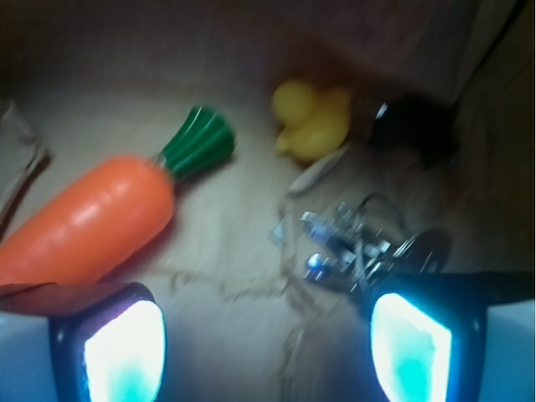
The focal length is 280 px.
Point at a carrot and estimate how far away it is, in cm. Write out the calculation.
Position in the image: (118, 207)
Edges: (89, 172), (143, 245)
Apparent span = √((143 - 89)² + (245 - 172)²) = 91 px
Physical span ≈ 2.7 cm
Depth = focal length · physical span / apparent span = 280 · 2.7 / 91 = 8.3 cm
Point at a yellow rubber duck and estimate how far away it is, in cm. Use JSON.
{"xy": [313, 117], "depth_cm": 10.7}
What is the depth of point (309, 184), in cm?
10.6
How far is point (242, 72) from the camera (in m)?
0.12
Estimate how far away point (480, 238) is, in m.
0.10
